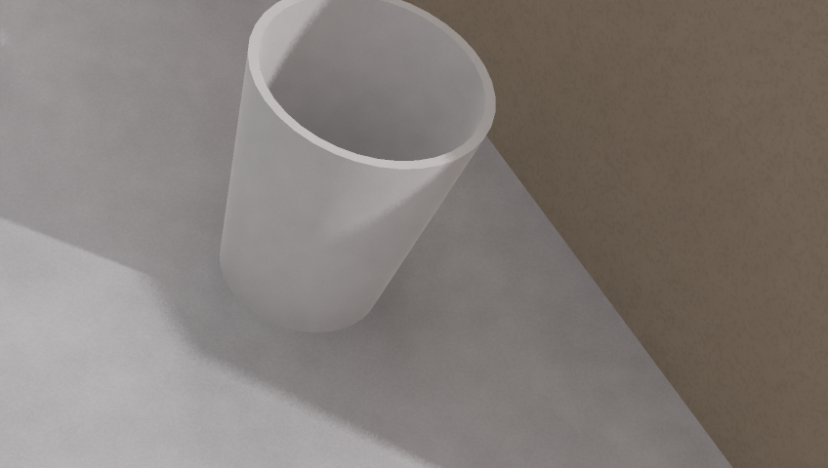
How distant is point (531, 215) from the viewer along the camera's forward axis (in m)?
0.728

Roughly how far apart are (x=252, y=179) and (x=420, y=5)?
0.508ft

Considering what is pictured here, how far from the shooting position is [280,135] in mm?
607

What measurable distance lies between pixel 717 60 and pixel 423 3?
0.481 ft

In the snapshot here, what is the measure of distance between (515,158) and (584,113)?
0.141 feet

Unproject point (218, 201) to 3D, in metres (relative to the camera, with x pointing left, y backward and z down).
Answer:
(0.060, -0.692, -0.010)

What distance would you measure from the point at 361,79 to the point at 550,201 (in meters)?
0.092

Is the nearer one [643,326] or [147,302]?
[147,302]

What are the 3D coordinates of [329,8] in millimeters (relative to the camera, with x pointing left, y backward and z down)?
(24, -647, -65)

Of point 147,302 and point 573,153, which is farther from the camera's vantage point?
point 573,153

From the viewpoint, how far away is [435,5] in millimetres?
756

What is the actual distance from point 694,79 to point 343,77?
0.338 ft

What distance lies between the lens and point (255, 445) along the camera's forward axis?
24.89 inches

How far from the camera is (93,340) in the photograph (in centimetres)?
64.1

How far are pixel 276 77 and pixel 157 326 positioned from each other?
80mm

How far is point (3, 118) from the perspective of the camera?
0.690 metres

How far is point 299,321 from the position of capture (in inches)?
26.04

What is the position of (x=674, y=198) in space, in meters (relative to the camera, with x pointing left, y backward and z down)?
(-0.078, -0.674, -0.011)

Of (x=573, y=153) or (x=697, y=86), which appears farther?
(x=573, y=153)

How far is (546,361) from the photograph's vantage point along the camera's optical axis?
0.686 meters

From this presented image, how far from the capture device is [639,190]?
2.254ft
